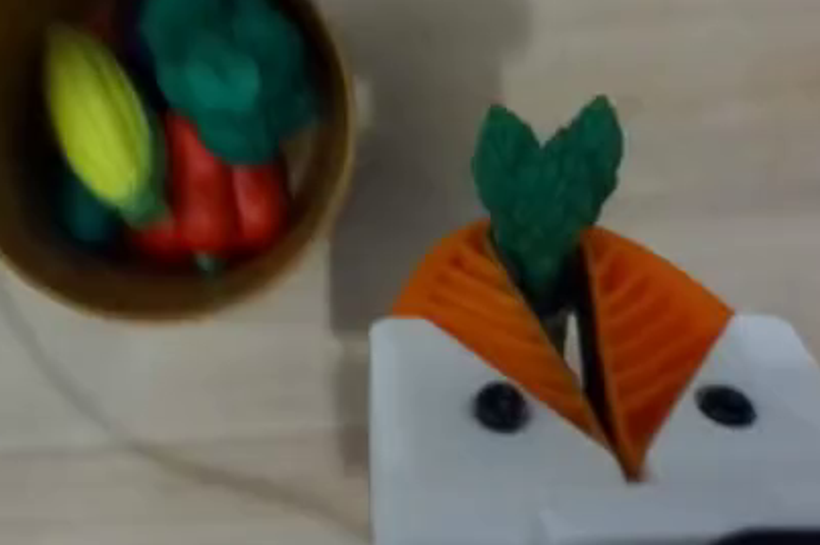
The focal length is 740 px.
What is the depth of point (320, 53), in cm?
26.4
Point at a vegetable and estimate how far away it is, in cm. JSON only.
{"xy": [224, 222], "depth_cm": 27.6}
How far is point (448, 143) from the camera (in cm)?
34.7
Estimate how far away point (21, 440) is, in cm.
35.3
